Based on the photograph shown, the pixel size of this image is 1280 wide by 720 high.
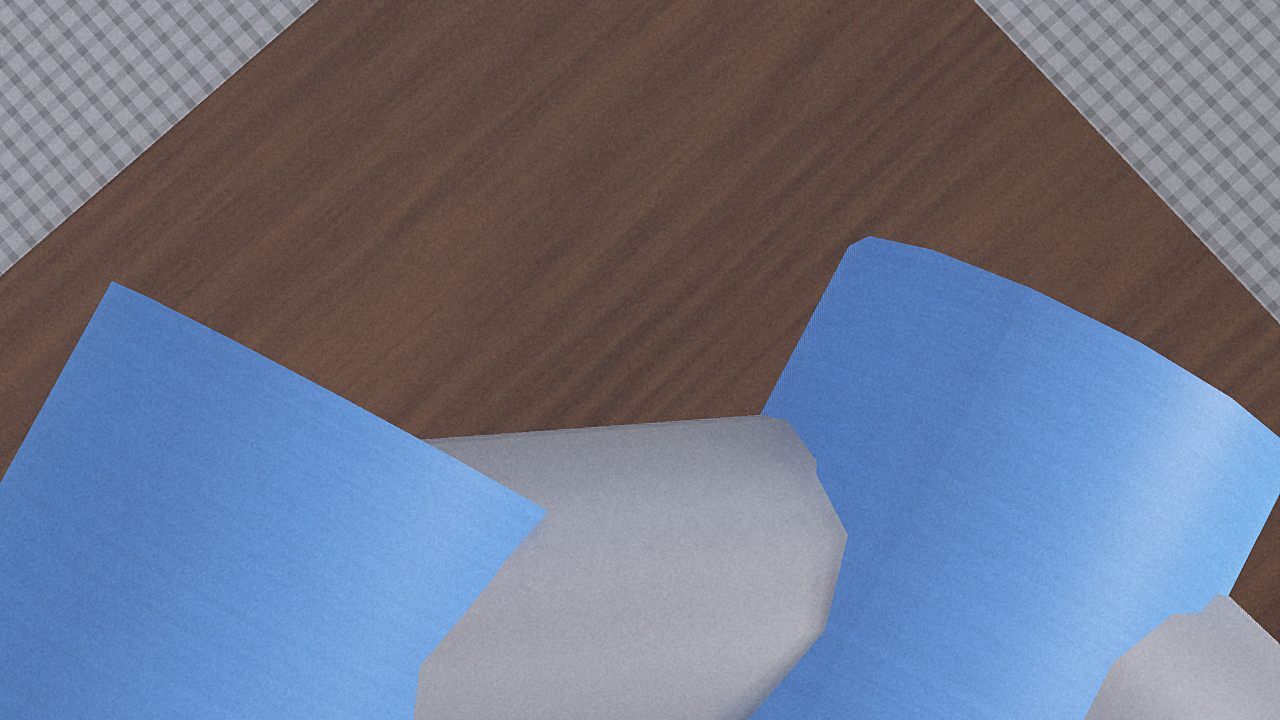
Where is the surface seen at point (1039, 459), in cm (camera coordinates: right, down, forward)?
(7.6, 1.9, 50.8)

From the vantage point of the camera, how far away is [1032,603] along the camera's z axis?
0.506 metres

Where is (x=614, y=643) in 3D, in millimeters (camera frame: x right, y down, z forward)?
(-5, 53, 501)

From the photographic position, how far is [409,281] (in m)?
0.943

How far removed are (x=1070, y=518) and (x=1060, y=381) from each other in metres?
0.026

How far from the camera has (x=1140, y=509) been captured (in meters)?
0.512

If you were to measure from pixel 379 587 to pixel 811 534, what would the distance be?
3.40 inches

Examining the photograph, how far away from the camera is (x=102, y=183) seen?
62.46 inches

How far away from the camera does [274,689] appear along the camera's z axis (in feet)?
1.568

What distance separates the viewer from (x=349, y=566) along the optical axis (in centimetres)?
48.1

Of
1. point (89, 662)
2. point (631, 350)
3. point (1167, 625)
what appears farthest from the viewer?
point (631, 350)

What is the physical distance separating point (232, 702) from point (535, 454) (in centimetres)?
8.2

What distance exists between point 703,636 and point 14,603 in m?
0.128

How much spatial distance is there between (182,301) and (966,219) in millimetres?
280

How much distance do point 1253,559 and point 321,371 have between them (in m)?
0.330

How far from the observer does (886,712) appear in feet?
1.653

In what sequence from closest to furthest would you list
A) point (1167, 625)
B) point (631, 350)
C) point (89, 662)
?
point (89, 662), point (1167, 625), point (631, 350)

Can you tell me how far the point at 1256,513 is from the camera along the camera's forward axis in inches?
21.15

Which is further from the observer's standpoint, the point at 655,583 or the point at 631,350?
the point at 631,350

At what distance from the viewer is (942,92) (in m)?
0.937

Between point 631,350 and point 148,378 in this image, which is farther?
point 631,350

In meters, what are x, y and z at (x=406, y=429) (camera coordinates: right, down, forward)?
(-0.082, 0.024, 0.936)

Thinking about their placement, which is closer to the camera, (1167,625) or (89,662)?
(89,662)
